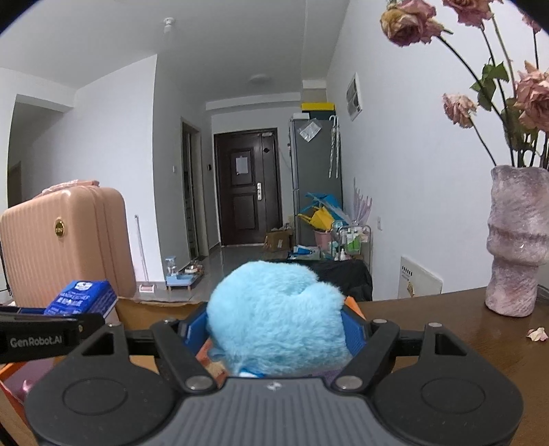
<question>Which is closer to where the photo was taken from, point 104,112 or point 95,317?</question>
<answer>Point 95,317</answer>
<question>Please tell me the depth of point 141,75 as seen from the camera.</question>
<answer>2.10m</answer>
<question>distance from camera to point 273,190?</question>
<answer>4.51m</answer>
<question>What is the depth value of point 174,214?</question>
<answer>2.94m</answer>
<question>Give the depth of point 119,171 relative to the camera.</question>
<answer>2.34m</answer>
